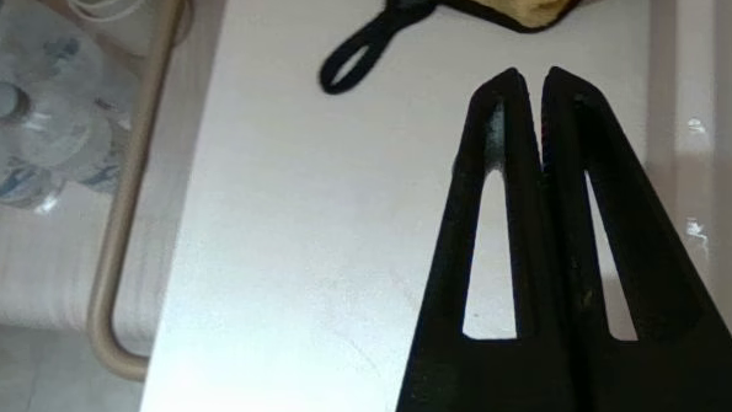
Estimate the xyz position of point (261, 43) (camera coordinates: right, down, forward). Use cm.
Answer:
(-5.1, -8.0, 39.8)

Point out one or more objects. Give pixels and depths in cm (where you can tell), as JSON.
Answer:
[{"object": "counter", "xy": [315, 194], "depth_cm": 37.3}, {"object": "rail", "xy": [163, 44]}]

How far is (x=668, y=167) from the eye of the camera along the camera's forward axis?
0.297 m

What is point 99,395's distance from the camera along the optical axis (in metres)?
1.335

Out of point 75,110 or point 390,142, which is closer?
point 390,142

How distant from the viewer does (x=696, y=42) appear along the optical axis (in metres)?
0.296

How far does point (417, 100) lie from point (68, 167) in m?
0.492

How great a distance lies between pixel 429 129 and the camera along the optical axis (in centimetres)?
36.9

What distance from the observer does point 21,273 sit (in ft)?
2.852

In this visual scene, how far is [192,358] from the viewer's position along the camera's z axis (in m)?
0.366

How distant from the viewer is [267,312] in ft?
1.193

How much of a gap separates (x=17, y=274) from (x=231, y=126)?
56.7cm

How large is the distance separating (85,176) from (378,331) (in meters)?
0.527

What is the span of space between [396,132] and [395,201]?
33 millimetres

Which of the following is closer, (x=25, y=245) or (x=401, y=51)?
(x=401, y=51)

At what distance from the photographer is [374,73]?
0.381 m

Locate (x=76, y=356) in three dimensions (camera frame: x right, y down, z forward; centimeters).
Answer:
(-45.0, 23.2, 135.9)
